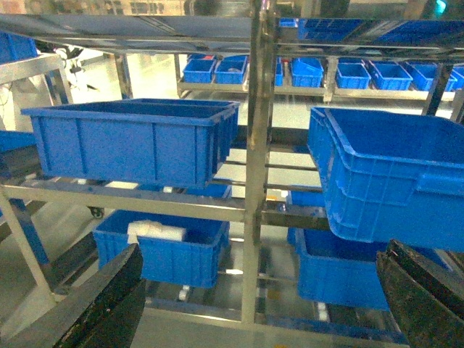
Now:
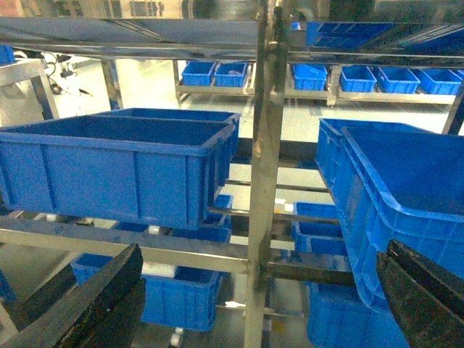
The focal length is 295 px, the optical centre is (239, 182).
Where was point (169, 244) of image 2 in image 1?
[180, 199]
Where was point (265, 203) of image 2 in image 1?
[259, 161]
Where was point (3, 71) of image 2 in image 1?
[28, 64]
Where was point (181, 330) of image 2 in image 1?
[188, 287]
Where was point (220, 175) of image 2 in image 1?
[222, 149]
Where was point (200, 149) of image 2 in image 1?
[206, 120]
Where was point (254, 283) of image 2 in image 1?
[250, 231]
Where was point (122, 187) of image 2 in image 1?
[142, 153]
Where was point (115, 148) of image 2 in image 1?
[138, 121]
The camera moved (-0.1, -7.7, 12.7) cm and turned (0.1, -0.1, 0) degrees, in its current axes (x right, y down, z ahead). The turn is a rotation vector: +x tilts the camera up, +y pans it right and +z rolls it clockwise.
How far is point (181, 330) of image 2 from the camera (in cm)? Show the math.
Match in image 1: (188, 287)
Lens distortion: small
With the camera's turn undone = (188, 287) rotated by (-0.1, 0.1, 0) degrees = (188, 288)
Disparity in y = 288 - 330 = -42 px
Pixels from centre = 288 - 182 = 106 px
Depth = (focal length * move down - pixels from centre * move ahead) / disparity = (295 * (-7.7) - 106 * 12.7) / (-42) = (-2271.5 - 1346.2) / (-42) = -3617.7 / (-42) = 86.1 cm
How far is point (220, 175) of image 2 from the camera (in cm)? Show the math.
Match in image 1: (222, 149)
Lens distortion: small
With the camera's turn undone = (222, 149) rotated by (-0.1, 0.1, 0) degrees = (223, 150)
Disparity in y = 150 - 175 = -25 px
Pixels from centre = 150 - 182 = -32 px
Depth = (focal length * move down - pixels from centre * move ahead) / disparity = (295 * (-7.7) - (-32) * 12.7) / (-25) = (-2271.5 - (-406.4)) / (-25) = -1865.1 / (-25) = 74.6 cm
